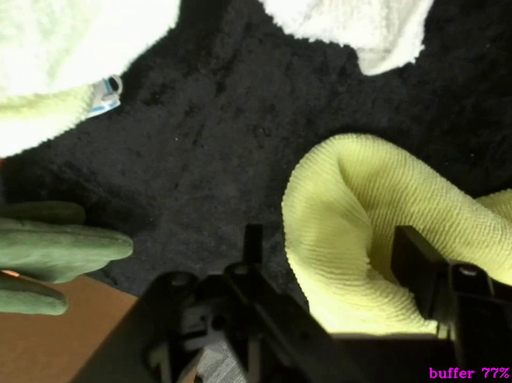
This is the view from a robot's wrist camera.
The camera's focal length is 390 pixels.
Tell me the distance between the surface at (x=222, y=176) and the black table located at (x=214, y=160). 10 millimetres or so.
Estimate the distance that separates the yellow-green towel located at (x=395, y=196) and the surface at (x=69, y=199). That's roughly 177 millimetres.
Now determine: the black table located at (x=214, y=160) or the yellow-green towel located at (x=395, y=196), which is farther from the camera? I think the black table.
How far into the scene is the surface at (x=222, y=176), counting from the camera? The depth is 201 millimetres.
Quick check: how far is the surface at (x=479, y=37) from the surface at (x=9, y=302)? About 233 millimetres.
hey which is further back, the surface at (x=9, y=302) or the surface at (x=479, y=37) The surface at (x=9, y=302), it's more distant.
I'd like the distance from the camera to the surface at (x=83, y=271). Approximately 222 millimetres.
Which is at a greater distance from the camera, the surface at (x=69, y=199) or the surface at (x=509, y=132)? The surface at (x=69, y=199), it's more distant.
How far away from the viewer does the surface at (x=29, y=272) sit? About 201 millimetres.
